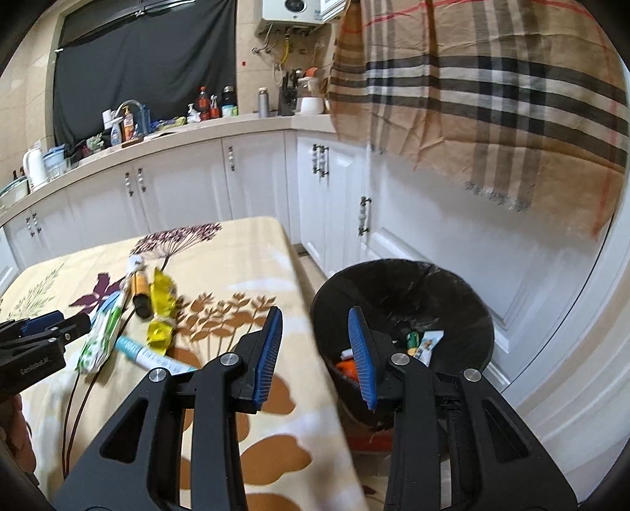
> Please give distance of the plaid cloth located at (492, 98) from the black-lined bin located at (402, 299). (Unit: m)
0.374 m
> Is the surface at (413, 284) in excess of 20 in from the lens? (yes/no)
No
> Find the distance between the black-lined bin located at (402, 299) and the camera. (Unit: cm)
43.2 cm
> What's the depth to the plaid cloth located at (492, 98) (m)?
0.203 m
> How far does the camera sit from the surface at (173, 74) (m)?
1.037 m
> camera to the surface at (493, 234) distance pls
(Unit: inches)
12.6 in
